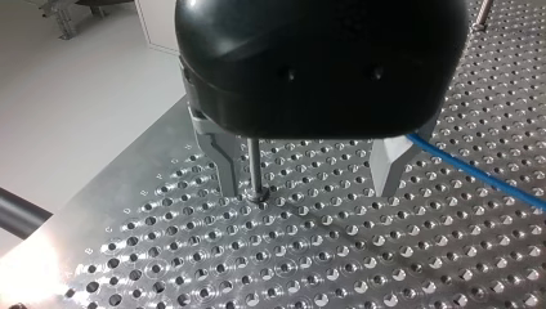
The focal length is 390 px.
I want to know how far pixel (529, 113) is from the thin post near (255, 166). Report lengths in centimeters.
28.3 cm

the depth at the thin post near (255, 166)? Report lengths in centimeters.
29.0 cm

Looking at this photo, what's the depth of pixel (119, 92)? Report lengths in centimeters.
155.9 cm

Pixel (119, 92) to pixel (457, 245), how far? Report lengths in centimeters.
152.6 cm

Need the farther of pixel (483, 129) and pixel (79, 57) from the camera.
Pixel (79, 57)

